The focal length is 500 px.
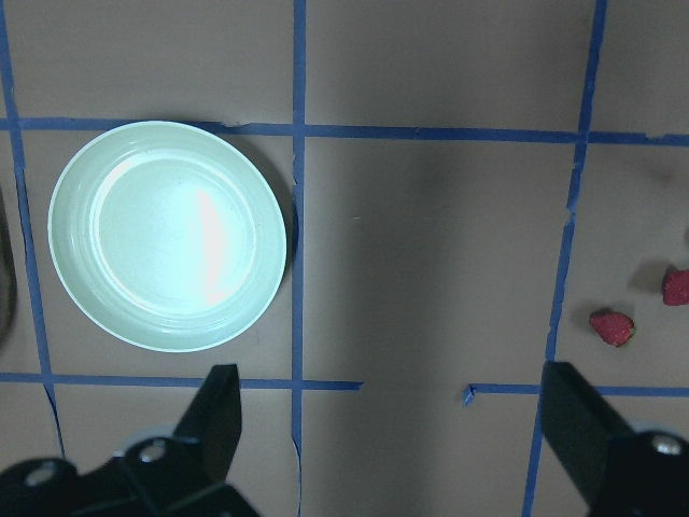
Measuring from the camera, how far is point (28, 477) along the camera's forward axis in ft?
0.303

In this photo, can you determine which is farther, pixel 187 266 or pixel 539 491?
pixel 539 491

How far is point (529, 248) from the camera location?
445 millimetres

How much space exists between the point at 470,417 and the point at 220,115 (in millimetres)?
360

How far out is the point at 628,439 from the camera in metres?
0.109

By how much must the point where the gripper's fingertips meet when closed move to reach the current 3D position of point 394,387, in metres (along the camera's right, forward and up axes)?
(0.028, 0.322, -0.087)

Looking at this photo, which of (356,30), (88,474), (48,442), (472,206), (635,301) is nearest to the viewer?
(88,474)

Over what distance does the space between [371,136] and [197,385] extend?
0.925 feet

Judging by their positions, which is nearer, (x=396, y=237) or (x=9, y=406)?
(x=396, y=237)

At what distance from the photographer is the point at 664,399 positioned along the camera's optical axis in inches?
19.34

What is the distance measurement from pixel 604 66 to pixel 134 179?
1.295ft

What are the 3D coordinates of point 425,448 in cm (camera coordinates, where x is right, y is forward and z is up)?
(7.2, 50.0, -19.1)

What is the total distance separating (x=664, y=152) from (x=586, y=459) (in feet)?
1.288

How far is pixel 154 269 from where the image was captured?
441 millimetres

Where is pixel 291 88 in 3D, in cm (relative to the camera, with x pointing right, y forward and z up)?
(-5.0, 40.7, 13.5)

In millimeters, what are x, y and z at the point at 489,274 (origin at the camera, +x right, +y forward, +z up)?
(121, 451, -16)

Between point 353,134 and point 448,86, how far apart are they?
0.085m

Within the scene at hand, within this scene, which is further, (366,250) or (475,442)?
(475,442)

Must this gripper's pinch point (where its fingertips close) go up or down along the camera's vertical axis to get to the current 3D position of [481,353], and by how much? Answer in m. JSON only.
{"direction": "down", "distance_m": 0.053}

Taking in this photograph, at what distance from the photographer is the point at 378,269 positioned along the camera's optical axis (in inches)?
17.65

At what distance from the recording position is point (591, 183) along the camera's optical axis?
0.430 meters

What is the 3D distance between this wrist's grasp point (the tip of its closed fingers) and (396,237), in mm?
288

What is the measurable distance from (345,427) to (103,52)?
0.391 metres

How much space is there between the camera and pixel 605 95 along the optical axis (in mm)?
410

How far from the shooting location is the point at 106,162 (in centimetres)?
40.9

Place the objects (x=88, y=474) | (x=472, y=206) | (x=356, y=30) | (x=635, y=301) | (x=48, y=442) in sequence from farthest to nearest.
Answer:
1. (x=48, y=442)
2. (x=635, y=301)
3. (x=472, y=206)
4. (x=356, y=30)
5. (x=88, y=474)

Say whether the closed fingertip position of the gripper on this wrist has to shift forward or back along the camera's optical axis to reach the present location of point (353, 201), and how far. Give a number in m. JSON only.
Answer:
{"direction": "forward", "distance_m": 0.273}
